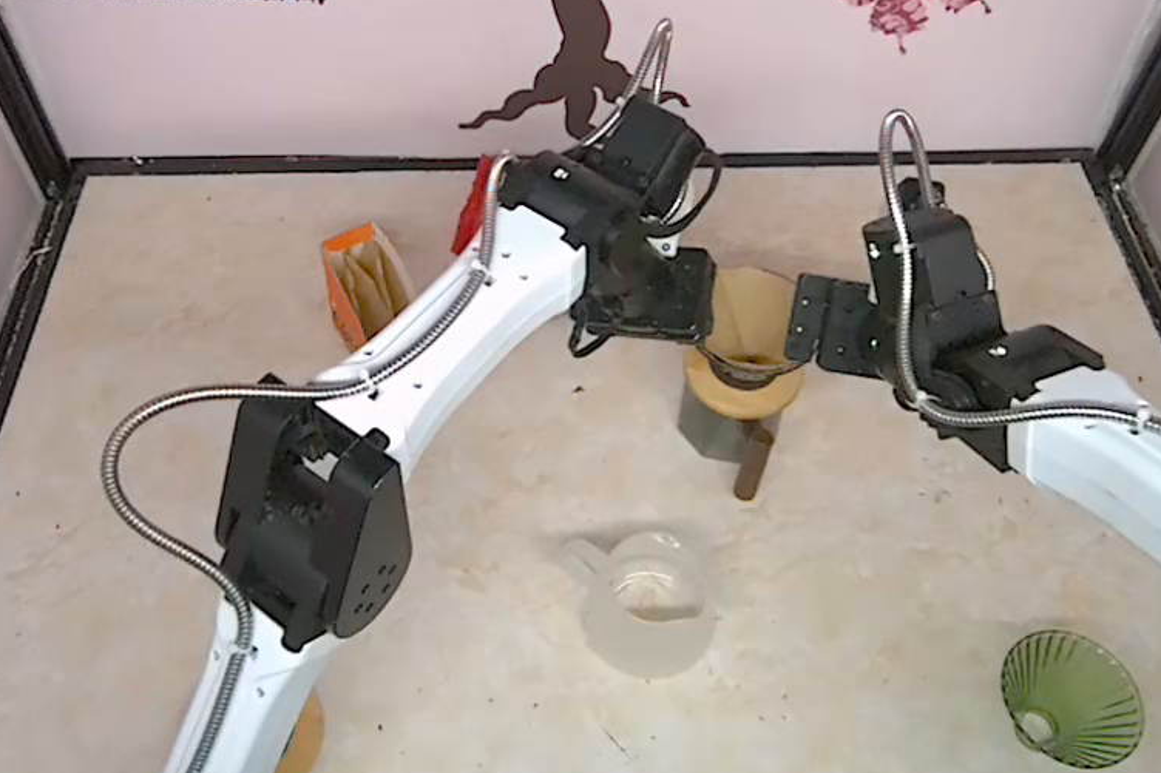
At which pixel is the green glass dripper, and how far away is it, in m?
(1069, 698), 0.844 m
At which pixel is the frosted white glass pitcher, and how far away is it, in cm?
(649, 607), 91.6 cm
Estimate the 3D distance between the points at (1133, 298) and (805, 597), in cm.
49.6
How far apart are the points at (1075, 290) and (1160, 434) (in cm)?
62.2
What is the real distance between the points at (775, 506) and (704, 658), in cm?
15.5
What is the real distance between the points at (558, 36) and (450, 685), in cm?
64.3
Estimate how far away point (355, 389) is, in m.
0.578
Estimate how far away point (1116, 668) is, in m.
0.805
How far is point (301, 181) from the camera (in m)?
1.228
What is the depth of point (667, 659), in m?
0.884
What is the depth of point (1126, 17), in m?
1.180
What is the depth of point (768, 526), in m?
0.961
